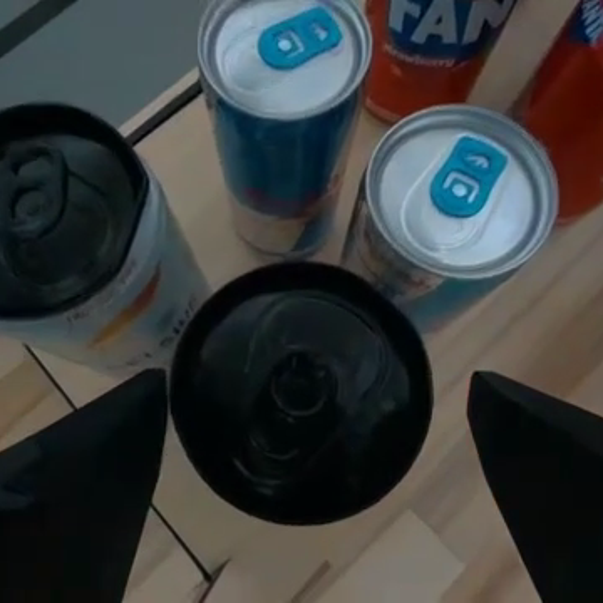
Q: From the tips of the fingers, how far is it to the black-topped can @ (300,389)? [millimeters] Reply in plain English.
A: Measured at the fingertips, my distance to the black-topped can @ (300,389) is 7 millimetres.
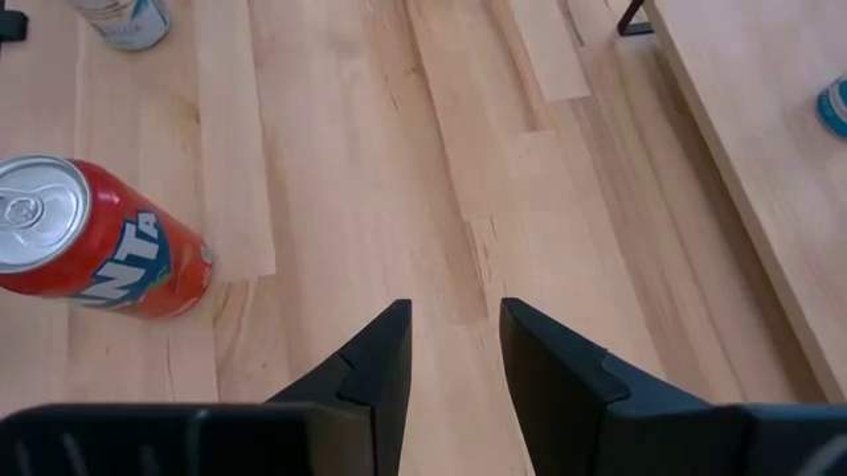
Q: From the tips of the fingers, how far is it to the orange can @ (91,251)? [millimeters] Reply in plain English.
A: Measured at the fingertips, my distance to the orange can @ (91,251) is 173 millimetres.
